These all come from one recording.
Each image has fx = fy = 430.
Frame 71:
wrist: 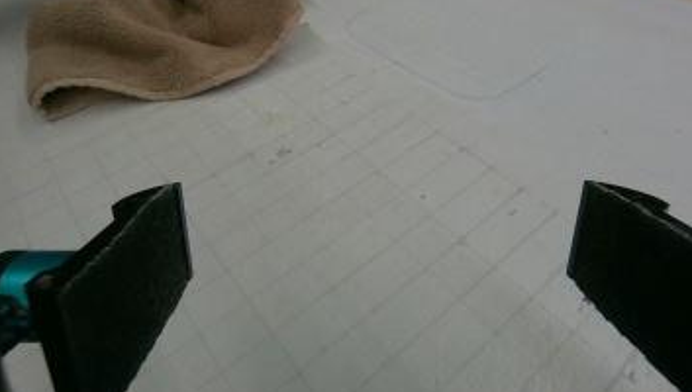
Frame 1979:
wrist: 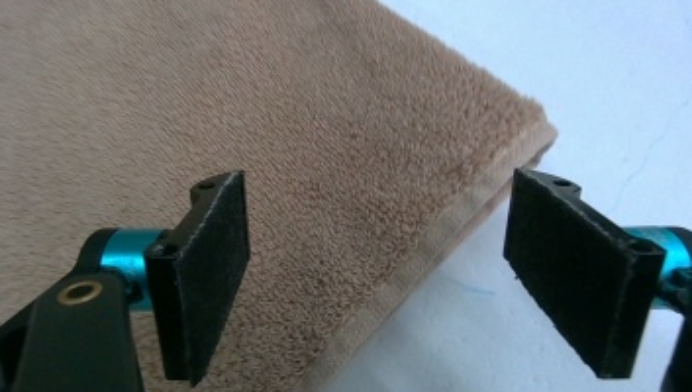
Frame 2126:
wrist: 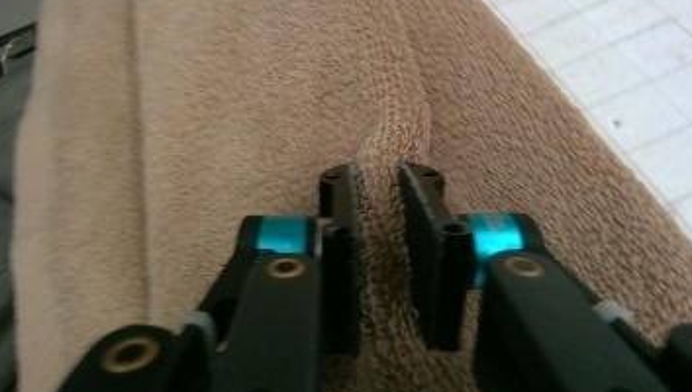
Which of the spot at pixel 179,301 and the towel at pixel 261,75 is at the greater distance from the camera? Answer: The towel at pixel 261,75 is further away.
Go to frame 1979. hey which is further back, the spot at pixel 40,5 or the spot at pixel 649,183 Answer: Probably the spot at pixel 40,5.
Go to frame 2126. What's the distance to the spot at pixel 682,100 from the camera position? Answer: Roughly 140 mm.
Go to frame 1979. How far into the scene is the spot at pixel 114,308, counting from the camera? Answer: That's 60 mm.
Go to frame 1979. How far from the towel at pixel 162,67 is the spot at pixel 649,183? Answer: 189 mm
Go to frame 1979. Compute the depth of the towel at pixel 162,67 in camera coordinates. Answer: The camera is 172 mm from the towel at pixel 162,67.
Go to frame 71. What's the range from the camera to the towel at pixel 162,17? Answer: I'd estimate 292 mm.
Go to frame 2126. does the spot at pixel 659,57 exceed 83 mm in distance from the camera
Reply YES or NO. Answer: YES
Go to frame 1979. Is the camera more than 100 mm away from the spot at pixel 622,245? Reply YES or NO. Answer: NO
